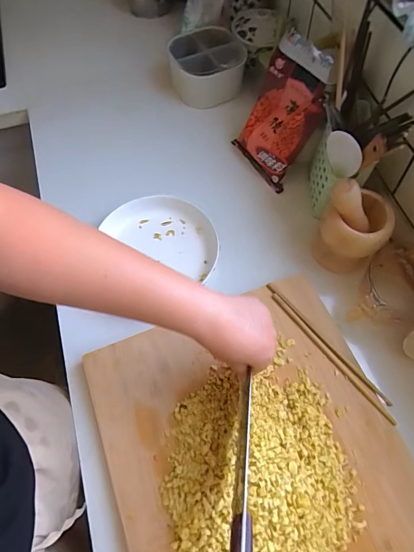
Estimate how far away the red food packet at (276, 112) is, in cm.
59.4
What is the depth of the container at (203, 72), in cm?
73.9
